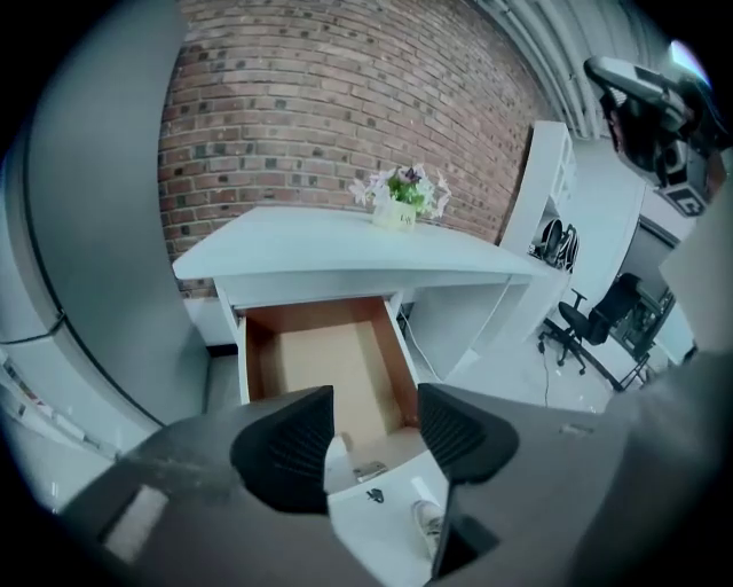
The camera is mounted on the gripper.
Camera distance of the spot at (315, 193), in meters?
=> 0.614 meters.
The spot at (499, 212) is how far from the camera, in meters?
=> 1.098 meters.
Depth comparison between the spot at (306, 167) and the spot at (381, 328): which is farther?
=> The spot at (306, 167).
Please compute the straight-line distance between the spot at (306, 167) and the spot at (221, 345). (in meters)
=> 0.880 meters.
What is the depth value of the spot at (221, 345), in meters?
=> 0.671 meters.
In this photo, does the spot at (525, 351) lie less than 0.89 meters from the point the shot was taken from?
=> Nope.
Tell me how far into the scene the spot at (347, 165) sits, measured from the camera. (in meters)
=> 0.598 meters.
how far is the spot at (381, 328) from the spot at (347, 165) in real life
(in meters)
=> 0.649 meters.
